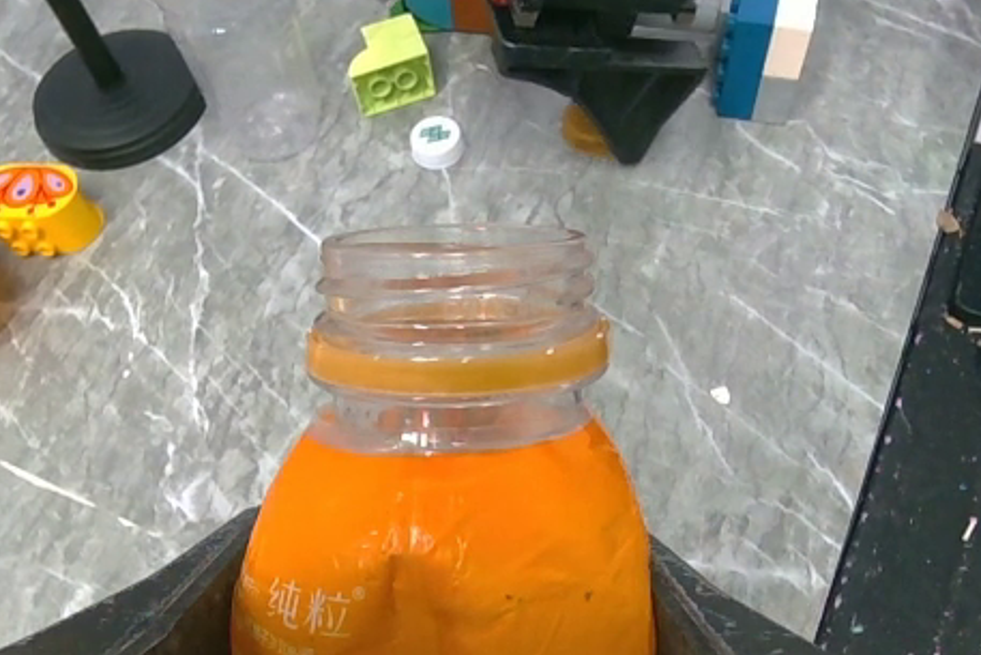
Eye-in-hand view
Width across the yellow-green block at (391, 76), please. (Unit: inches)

That'd be about 1.8 in.

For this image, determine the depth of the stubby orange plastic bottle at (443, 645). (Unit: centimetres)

About 9.7 cm from the camera.

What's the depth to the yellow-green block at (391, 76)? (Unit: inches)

It's roughly 19.4 in from the lens.

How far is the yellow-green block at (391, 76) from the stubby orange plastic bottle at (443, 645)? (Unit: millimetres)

It's about 463 mm.

